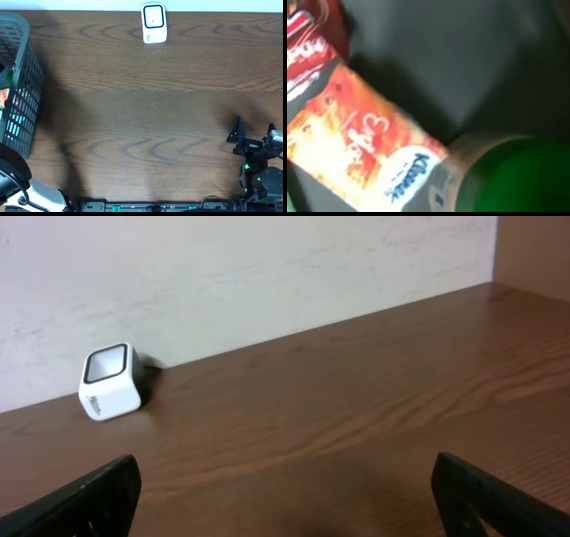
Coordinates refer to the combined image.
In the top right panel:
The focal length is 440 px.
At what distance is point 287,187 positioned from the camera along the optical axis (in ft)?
0.76

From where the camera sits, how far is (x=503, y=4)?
0.818 ft

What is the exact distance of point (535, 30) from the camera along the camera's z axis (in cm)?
25.2

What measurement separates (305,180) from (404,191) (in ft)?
0.19

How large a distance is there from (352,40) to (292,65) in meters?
0.04

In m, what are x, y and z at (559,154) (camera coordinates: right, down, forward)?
(0.052, 0.020, 0.175)

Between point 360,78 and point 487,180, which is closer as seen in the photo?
point 487,180

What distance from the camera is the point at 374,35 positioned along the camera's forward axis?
0.24 metres

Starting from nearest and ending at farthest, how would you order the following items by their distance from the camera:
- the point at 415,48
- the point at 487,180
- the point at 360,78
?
the point at 487,180
the point at 360,78
the point at 415,48

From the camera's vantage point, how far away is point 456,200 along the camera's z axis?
18.8cm

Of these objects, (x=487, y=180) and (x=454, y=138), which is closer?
(x=487, y=180)

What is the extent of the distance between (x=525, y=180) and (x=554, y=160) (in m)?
0.01

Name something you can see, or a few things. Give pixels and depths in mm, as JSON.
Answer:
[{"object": "orange tissue pack", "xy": [357, 146], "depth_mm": 212}]

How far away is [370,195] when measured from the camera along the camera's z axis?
215mm

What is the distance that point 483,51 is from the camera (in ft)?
0.81

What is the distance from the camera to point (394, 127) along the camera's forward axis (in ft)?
0.71

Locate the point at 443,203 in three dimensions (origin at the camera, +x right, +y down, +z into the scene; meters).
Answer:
(0.007, 0.047, 0.208)

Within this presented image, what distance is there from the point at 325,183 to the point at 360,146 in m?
0.03
